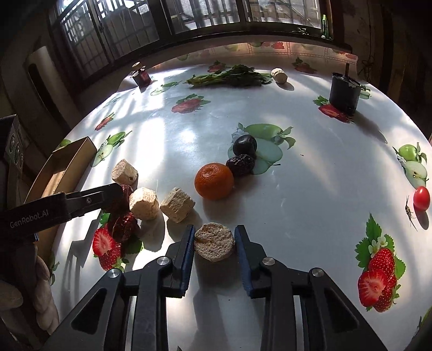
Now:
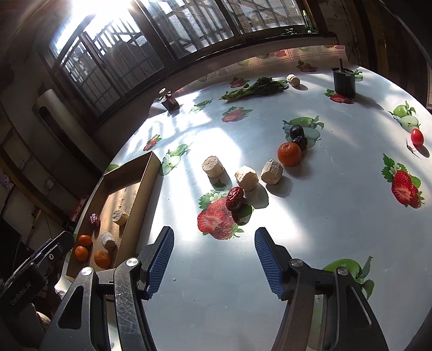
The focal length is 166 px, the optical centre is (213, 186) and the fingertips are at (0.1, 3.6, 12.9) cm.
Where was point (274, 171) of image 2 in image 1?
[175, 208]
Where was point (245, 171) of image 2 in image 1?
[137, 197]
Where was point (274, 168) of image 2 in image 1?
[176, 204]
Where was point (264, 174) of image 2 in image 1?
[162, 207]
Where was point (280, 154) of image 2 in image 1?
[197, 181]
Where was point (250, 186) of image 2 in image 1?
[146, 216]
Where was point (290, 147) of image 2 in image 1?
[216, 172]
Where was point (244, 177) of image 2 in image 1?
[135, 205]
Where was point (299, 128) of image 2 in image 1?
[249, 141]
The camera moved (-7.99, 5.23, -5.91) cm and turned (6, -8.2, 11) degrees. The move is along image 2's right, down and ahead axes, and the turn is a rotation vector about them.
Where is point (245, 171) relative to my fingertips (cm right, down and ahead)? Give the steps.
Match in image 1: (137, 197)
Lens distortion: small
Corrected for the turn = (137, 197) rotated by (-6, 8.2, -11) degrees = (168, 225)
Disparity in x = 168 − 245 = -77 px
Pixels from centre = 168 − 213 = -45 px
Depth = (focal length × move right − pixels from centre × move ahead) / disparity = (166 × (-7.99) − (-45) × (-5.91)) / (-77) = (-1326.34 − 265.95) / (-77) = -1592.29 / (-77) = 20.7 cm
Right of the camera = (x − centre x) × depth / focal length = (245 − 213) × 20.7 / 166 = 4.0 cm
Down from the camera = (y − centre y) × depth / focal length = (171 − 186) × 20.7 / 166 = -1.9 cm
From the fingertips = (right, down, depth) − fingertips = (4.0, -1.9, 20.7) − (0.1, 3.6, 12.9) = (3.9, -5.5, 7.8) cm
Would the fingertips close on that exact spot? no
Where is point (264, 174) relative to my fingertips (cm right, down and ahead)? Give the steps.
Match in image 1: (162, 207)
Lens distortion: small
Corrected for the turn = (162, 207) rotated by (-6, 8.2, -11) degrees = (193, 231)
Disparity in x = 193 − 264 = -71 px
Pixels from centre = 193 − 213 = -20 px
Depth = (focal length × move right − pixels from centre × move ahead) / disparity = (166 × (-7.99) − (-20) × (-5.91)) / (-71) = (-1326.34 − 118.2) / (-71) = -1444.54 / (-71) = 20.3 cm
Right of the camera ≈ 6.5 cm
Down from the camera ≈ -1.5 cm
From the fingertips = (right, down, depth) − fingertips = (6.5, -1.5, 20.3) − (0.1, 3.6, 12.9) = (6.4, -5.1, 7.4) cm
Would the fingertips close on that exact spot? no
